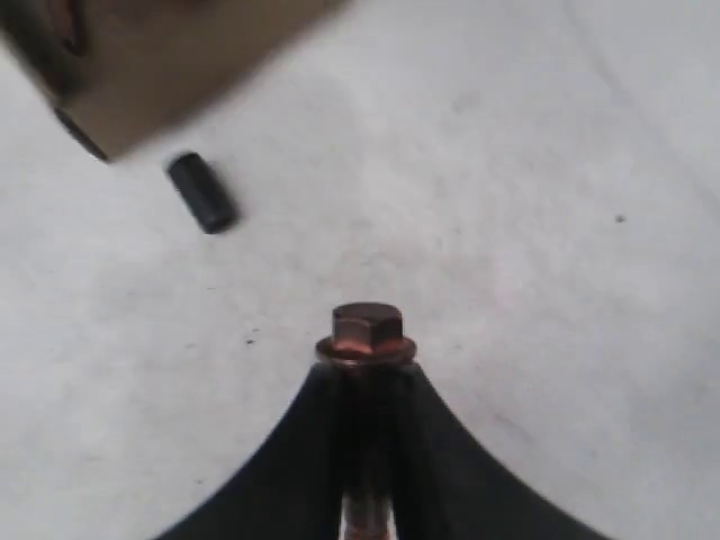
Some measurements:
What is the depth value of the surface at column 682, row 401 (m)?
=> approximately 0.211 metres
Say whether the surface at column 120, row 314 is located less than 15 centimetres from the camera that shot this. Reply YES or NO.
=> NO
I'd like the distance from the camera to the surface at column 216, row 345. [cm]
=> approximately 20.2 centimetres
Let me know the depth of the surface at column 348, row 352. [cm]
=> approximately 10.4 centimetres
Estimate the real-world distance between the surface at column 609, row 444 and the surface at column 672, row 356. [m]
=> approximately 0.041 metres
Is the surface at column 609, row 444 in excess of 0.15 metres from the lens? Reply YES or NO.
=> YES
